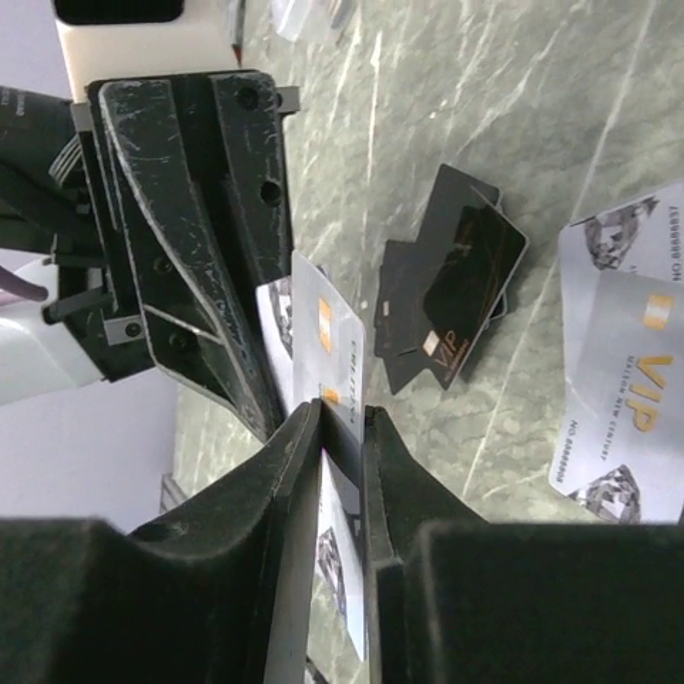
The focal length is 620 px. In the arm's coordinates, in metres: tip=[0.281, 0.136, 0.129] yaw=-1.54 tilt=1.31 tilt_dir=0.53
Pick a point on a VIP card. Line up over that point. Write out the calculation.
VIP card: pixel (647, 376)
Where the gripper would land: (648, 420)
Offset right in the picture ≈ 0.001 m
Offset up in the picture ≈ 0.015 m
Picture right, in the arm's axes = (cos(yaw), sin(yaw)) = (cos(-1.54), sin(-1.54)) = (0.031, -1.000)
Picture up, in the arm's axes = (-sin(yaw), cos(yaw)) = (1.000, 0.031)
Move = offset right * picture right + offset up * picture up = 0.001 * (0.031, -1.000) + 0.015 * (1.000, 0.031) = (0.015, -0.001) m
Target = tip + move = (0.281, 0.136) + (0.015, -0.001) = (0.296, 0.135) m
Distance to move = sqrt(0.015^2 + (-0.001)^2) = 0.015 m
Lined up already (within 0.02 m)? 0.015 < 0.02, so yes
